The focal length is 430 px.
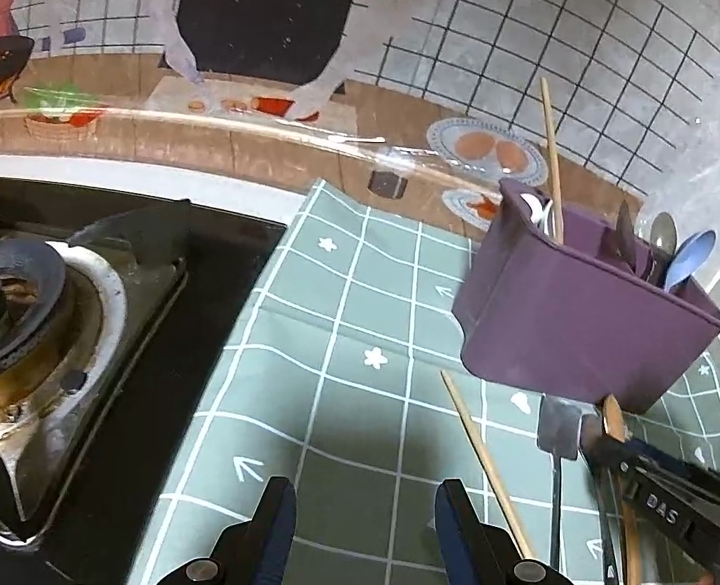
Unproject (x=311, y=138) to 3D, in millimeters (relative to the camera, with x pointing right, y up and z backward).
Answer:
(-44, 144, -380)

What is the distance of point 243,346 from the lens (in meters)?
0.23

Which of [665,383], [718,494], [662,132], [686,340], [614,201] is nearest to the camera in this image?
[718,494]

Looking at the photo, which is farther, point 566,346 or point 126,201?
point 126,201

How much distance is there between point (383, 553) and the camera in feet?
0.54

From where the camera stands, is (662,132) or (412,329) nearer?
(412,329)

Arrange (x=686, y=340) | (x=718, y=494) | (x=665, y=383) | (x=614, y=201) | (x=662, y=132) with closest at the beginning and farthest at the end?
1. (x=718, y=494)
2. (x=686, y=340)
3. (x=665, y=383)
4. (x=662, y=132)
5. (x=614, y=201)

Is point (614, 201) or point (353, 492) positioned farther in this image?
point (614, 201)

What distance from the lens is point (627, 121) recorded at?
321 millimetres

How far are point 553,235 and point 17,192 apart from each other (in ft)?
1.53

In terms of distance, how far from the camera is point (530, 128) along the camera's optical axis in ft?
1.14

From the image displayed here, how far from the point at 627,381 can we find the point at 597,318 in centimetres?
7.5

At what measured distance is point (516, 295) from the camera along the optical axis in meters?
0.23

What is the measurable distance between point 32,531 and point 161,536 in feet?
0.20

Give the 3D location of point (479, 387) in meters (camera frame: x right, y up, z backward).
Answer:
(0.076, -0.058, -0.259)

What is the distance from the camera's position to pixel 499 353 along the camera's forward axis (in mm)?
252

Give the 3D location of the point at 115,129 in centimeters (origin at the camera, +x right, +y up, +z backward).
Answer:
(-24.9, 18.2, -37.4)

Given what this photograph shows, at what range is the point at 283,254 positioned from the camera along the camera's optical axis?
0.30 m

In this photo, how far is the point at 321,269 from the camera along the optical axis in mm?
303

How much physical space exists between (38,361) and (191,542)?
0.398 ft

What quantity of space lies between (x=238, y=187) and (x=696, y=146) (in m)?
0.45

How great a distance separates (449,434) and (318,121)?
29.2 centimetres

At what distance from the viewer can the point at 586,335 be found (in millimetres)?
236
